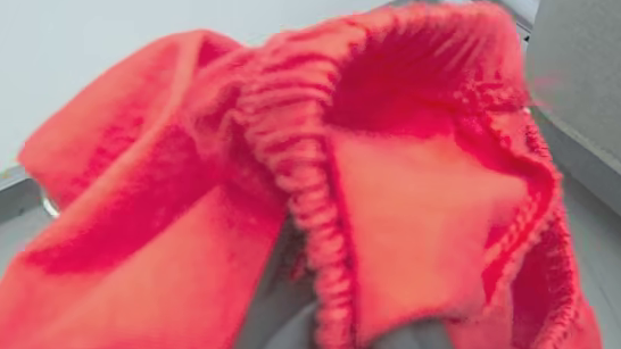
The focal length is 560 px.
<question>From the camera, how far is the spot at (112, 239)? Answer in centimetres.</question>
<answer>About 10.3 cm</answer>
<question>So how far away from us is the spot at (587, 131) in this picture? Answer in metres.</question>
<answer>About 0.458 m</answer>
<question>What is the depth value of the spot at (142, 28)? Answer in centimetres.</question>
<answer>About 54.6 cm</answer>
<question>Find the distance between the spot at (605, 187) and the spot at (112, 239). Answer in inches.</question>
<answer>About 19.2 in</answer>
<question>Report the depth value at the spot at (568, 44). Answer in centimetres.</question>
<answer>About 44.5 cm</answer>
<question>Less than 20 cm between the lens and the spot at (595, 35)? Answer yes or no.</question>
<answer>No</answer>
